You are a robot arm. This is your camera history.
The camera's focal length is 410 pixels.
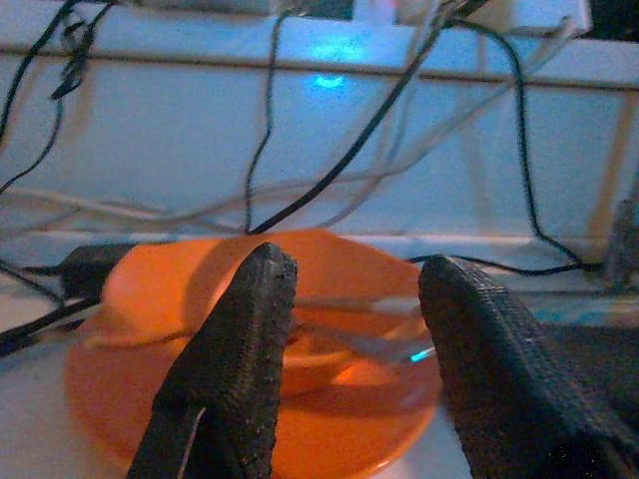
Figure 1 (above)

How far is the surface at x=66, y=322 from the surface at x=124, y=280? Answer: 104 mm
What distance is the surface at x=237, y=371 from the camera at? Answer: 63 mm
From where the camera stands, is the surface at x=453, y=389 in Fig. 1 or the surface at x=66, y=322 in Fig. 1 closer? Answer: the surface at x=453, y=389 in Fig. 1
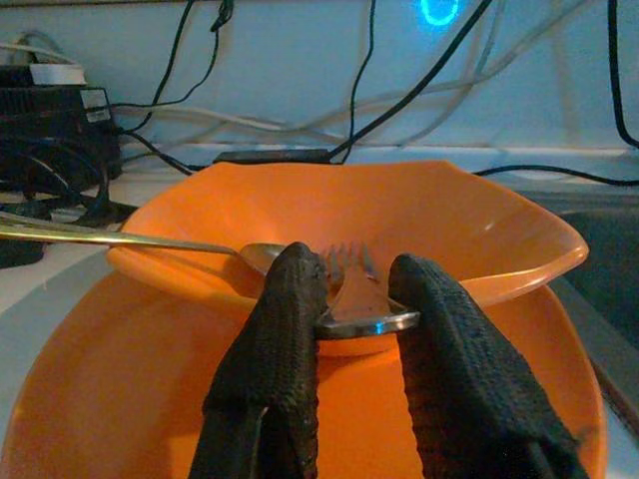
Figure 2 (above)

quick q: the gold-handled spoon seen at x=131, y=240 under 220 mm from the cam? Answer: yep
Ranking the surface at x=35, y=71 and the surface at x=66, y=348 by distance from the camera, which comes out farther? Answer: the surface at x=35, y=71
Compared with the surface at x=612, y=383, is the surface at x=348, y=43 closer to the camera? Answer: nope
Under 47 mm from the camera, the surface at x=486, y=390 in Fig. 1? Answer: nope
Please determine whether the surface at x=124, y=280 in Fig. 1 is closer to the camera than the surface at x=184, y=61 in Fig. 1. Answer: yep
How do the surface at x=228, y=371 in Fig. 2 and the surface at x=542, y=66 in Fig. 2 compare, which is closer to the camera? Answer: the surface at x=228, y=371 in Fig. 2
